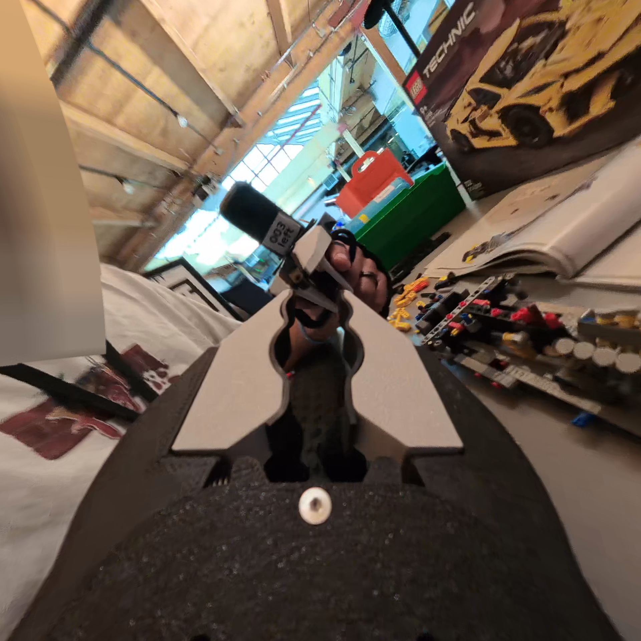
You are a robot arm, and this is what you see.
Depth check: which is nearer the camera, the part-built grey Lego chassis located at (485,329) or pixel (269,4)? the part-built grey Lego chassis located at (485,329)
Next, the distance between the green bin located at (409,215) and the part-built grey Lego chassis located at (485,329). around 42.7 centimetres
Camera distance of the green bin located at (409,215)? around 56.9 centimetres
